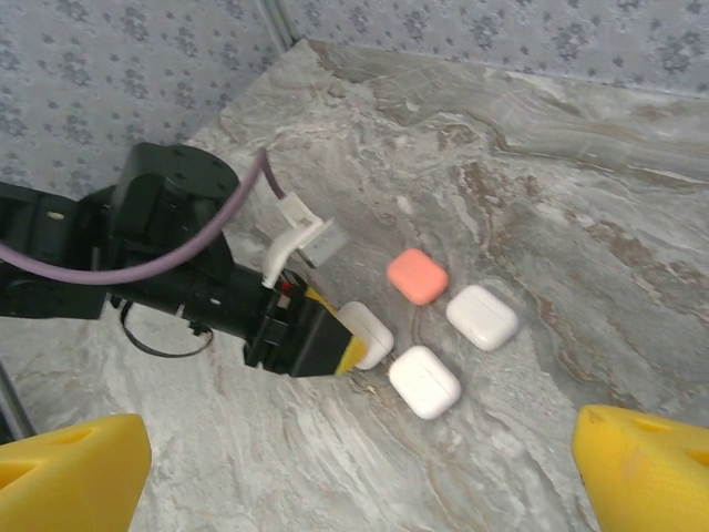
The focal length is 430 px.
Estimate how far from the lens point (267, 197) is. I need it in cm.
Roughly 58.2cm.
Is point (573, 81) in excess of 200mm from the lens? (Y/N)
Y
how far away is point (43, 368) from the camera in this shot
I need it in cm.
I'd estimate 53.1cm.
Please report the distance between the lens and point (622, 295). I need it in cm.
I'd say 36.5cm.
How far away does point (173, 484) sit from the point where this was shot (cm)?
Its depth is about 39.4cm.
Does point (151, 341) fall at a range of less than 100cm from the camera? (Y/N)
Y
